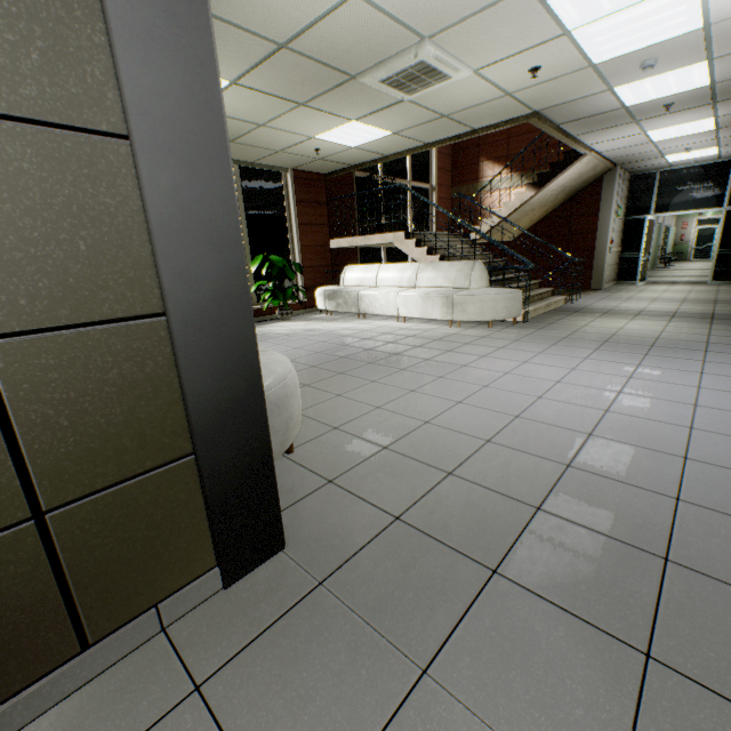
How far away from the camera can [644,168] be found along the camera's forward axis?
34.4ft

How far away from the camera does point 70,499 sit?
1.07m

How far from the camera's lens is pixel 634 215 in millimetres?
11359

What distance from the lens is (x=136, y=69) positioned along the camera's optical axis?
100 centimetres

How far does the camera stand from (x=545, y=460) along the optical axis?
7.34ft

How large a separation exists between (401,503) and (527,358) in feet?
10.2

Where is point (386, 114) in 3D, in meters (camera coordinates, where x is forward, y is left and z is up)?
(5.48, -0.32, 3.76)

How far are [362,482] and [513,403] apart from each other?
1638 mm

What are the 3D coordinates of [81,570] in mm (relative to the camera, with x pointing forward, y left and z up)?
(1117, 868, -627)

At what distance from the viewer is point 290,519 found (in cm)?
185

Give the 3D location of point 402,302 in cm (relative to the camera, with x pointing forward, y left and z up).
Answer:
(695, -71, 121)

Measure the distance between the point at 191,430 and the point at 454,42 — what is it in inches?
178

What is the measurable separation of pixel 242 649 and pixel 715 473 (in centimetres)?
251

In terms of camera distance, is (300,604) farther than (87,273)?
Yes

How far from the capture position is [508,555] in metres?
1.56

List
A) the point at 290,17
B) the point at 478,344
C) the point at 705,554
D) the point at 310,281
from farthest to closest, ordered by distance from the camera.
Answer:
the point at 310,281 > the point at 478,344 > the point at 290,17 > the point at 705,554

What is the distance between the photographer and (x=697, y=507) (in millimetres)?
1775

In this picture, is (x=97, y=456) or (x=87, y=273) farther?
(x=97, y=456)

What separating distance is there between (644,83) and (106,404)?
23.3 feet

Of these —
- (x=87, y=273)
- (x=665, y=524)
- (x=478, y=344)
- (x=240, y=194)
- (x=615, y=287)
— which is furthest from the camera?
(x=615, y=287)

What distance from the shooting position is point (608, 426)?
2615mm

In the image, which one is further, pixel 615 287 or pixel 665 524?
pixel 615 287

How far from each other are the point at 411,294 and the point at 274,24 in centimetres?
426
